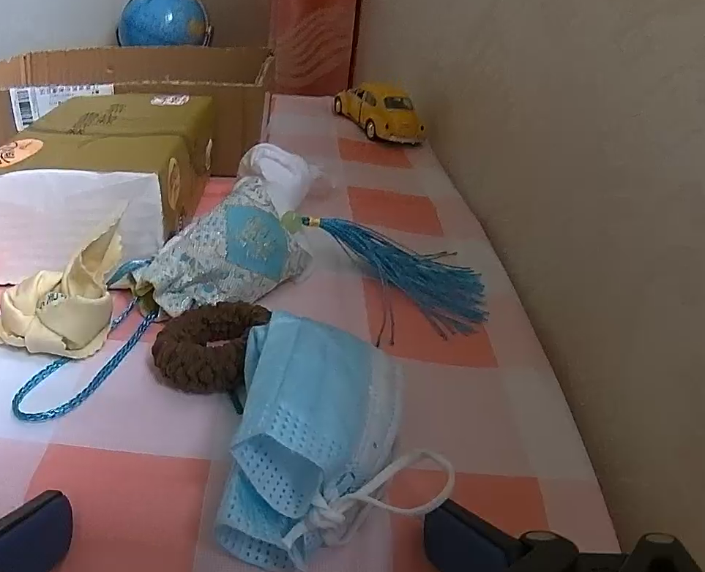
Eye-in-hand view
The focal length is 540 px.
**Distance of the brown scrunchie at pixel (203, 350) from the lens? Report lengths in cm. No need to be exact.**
18 cm

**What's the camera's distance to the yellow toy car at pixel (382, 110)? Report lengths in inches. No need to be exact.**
18 in

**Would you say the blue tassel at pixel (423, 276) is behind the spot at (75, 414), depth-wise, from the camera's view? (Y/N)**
Y

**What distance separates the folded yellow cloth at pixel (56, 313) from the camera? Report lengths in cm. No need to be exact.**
18 cm

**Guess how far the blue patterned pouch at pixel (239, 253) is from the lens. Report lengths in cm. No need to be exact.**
22 cm

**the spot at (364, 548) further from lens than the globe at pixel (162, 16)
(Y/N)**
N

